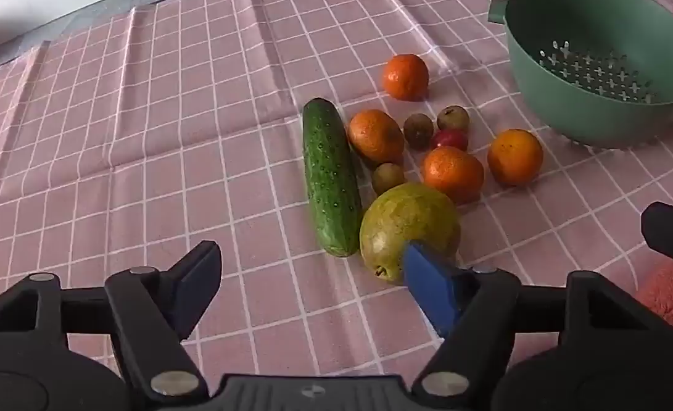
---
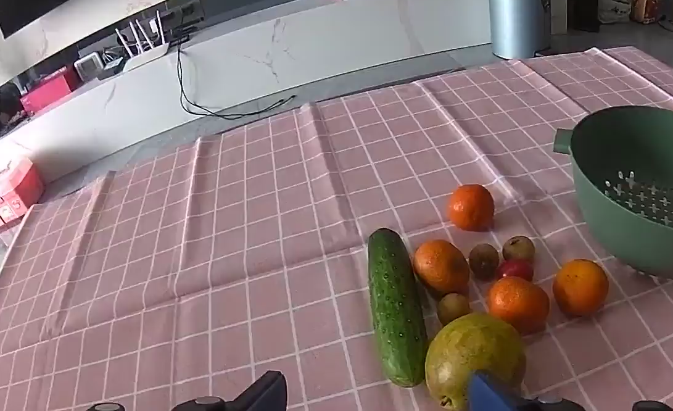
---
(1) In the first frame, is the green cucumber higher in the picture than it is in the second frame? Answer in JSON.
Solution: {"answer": "yes"}
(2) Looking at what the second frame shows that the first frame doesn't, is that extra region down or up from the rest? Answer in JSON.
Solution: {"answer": "up"}
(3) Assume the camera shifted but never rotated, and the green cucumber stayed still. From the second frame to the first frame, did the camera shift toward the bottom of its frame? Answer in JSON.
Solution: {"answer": "yes"}
